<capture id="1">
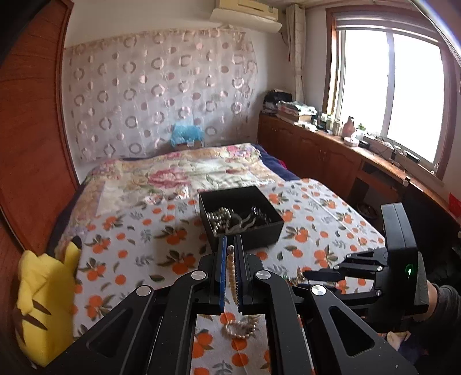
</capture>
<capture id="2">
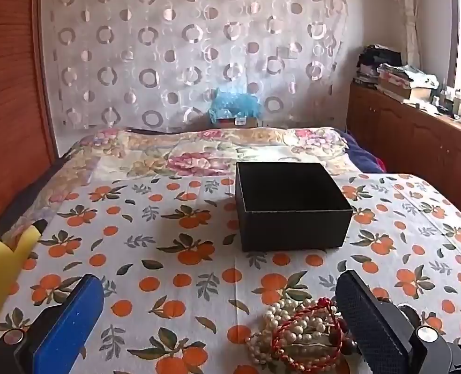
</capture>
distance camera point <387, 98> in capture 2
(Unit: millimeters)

Around 1732 mm.

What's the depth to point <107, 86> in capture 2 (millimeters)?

Approximately 1938 mm.

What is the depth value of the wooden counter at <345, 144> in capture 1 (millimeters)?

Approximately 1218 mm.

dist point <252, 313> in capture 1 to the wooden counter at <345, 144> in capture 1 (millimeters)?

Around 1581 mm, point to point.

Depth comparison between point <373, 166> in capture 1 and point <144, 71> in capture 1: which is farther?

Point <144, 71> in capture 1 is the more distant one.

